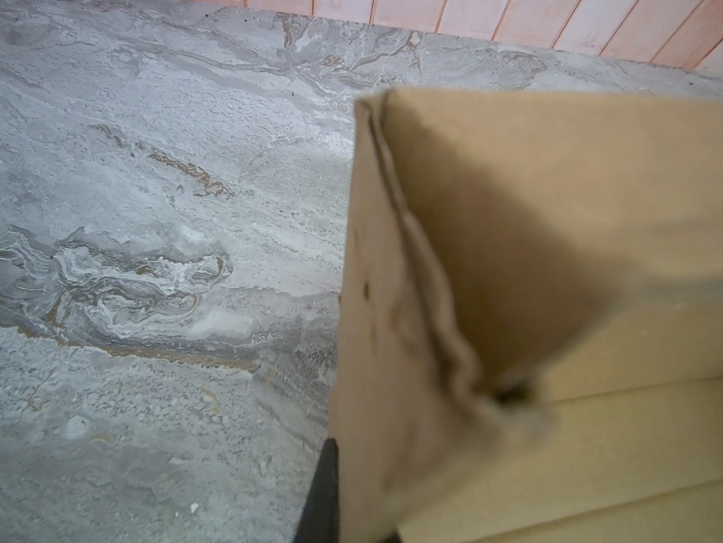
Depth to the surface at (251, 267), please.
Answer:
19 centimetres.
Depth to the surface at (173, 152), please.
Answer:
22 centimetres.
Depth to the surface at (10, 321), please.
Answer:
16 centimetres.
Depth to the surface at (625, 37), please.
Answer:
39 centimetres.
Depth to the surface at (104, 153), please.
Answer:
21 centimetres.
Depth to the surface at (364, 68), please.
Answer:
31 centimetres.
